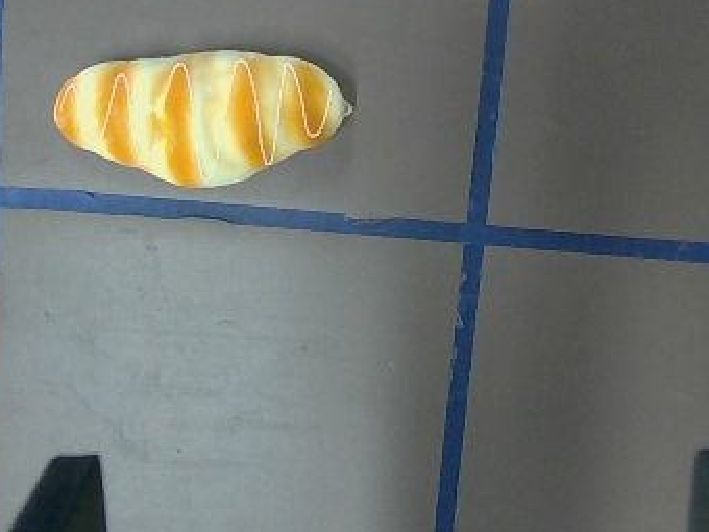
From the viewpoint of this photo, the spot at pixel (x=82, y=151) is 47 centimetres away.
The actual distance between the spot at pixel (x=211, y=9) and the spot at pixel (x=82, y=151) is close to 9 centimetres.
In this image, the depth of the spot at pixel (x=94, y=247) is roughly 48 centimetres.
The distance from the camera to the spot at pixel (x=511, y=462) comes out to 49 centimetres.
